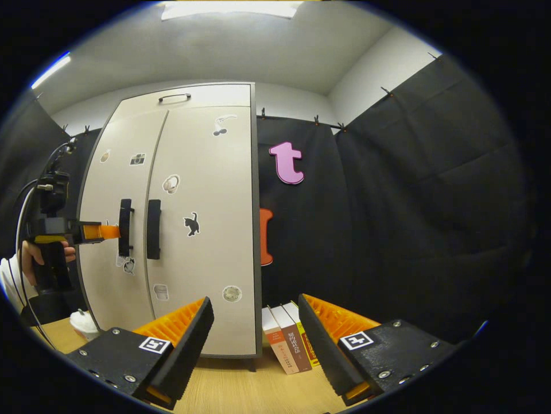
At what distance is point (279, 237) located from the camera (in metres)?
0.90

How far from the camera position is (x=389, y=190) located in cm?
77.0

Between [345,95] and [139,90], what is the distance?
231.7cm

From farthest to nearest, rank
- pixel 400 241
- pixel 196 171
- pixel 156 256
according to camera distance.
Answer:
pixel 400 241, pixel 196 171, pixel 156 256

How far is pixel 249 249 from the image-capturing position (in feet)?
1.30

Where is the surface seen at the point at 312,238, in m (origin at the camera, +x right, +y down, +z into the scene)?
(0.194, 0.181, 0.922)

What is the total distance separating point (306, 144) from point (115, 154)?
1.00 metres

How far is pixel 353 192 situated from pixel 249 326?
0.93m

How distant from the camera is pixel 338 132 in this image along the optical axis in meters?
1.16

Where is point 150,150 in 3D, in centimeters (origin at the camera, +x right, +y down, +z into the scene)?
(-32.8, -17.5, 38.6)

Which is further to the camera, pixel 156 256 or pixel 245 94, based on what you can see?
pixel 245 94

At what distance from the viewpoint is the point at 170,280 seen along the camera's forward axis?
338 millimetres

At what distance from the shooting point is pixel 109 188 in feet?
1.11

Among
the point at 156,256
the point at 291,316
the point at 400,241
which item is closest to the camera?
the point at 156,256

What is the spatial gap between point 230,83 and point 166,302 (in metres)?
0.81

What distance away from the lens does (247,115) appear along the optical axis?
0.47m

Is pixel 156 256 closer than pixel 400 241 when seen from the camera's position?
Yes

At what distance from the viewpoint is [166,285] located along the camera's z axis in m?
0.33

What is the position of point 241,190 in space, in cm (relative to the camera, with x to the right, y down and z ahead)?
(-7.9, -4.5, 41.9)

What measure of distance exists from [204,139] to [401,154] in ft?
2.75

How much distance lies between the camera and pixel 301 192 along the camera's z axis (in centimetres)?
97.5

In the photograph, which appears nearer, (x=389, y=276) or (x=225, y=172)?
(x=225, y=172)

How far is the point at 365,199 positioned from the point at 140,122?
106.7 cm
